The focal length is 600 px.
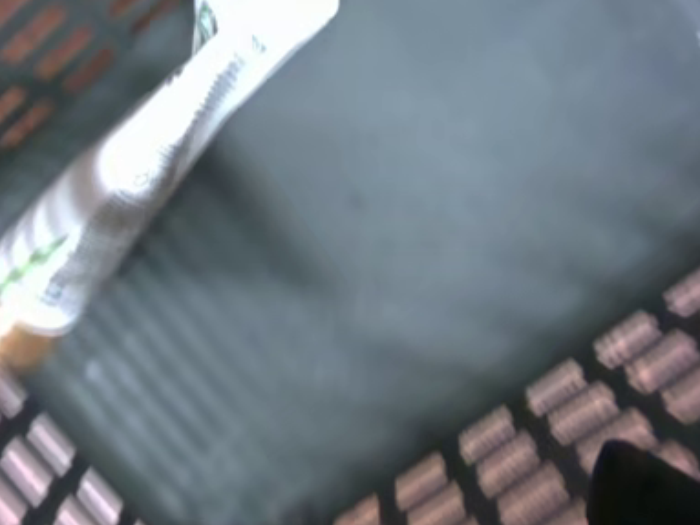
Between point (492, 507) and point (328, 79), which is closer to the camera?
point (492, 507)

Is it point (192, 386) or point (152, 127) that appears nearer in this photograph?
point (152, 127)

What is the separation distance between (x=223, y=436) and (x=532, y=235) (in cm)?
17.5

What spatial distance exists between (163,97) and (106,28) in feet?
0.118

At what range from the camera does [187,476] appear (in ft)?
0.941

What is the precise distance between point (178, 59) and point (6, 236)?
0.109m

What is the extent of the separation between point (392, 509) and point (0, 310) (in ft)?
0.631

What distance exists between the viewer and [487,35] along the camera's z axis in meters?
0.271

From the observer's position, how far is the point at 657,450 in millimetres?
220

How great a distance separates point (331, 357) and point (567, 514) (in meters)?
0.117

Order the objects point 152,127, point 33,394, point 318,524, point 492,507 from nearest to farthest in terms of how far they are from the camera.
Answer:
point 152,127 → point 492,507 → point 33,394 → point 318,524

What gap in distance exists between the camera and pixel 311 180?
0.274m

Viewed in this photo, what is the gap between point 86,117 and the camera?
0.829ft

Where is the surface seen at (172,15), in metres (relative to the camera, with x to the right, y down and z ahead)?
(-0.076, -0.106, 0.246)

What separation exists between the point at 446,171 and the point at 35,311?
0.190 metres

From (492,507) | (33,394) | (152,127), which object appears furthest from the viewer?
(33,394)

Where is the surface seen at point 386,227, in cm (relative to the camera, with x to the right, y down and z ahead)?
(1.6, -1.6, 28.0)

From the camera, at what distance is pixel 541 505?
0.747ft

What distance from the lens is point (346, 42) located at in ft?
0.875

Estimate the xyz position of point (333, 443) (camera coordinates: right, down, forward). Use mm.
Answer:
(-9, 88, 291)

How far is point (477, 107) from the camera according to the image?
276mm

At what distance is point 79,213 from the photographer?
0.713 ft

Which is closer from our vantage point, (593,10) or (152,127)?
(152,127)
